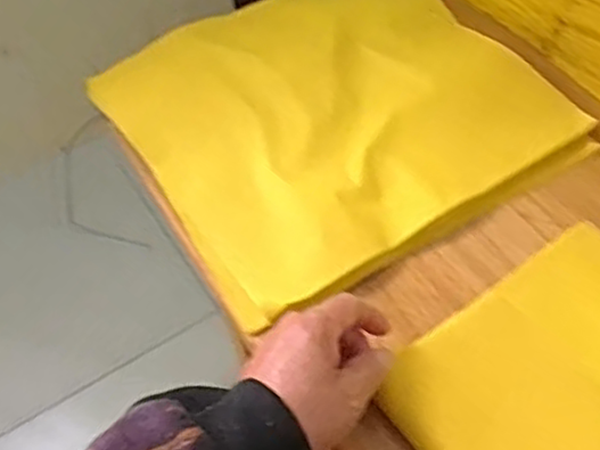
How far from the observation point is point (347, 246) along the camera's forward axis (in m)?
0.510

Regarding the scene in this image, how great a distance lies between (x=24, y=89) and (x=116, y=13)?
190 mm

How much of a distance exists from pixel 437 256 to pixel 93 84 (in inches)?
13.29

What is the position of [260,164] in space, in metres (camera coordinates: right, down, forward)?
(-0.030, -0.046, 0.559)

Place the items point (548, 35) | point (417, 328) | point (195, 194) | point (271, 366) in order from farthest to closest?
point (548, 35)
point (195, 194)
point (417, 328)
point (271, 366)

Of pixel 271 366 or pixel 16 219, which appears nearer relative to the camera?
pixel 271 366

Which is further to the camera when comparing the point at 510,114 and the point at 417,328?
the point at 510,114

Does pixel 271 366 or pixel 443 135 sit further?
pixel 443 135

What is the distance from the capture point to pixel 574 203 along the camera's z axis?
1.724ft

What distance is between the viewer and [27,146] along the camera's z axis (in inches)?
47.97

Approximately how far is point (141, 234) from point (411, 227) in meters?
0.720

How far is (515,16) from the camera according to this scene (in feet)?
2.096

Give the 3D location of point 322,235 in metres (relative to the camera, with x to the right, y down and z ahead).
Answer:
(0.016, 0.007, 0.516)

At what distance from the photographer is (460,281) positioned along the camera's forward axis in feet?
1.647

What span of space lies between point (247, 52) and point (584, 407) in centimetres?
38.3

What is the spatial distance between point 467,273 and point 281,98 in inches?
8.12

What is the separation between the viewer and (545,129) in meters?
0.560

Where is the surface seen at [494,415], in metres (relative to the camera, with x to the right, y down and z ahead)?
(0.115, 0.112, 0.429)

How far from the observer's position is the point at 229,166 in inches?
22.20

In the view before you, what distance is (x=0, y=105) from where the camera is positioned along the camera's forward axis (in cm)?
115.7

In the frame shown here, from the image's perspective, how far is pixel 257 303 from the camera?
0.490 metres

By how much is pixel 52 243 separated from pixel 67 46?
1.028ft

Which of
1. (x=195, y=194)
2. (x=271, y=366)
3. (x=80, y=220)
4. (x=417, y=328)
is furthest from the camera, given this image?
(x=80, y=220)
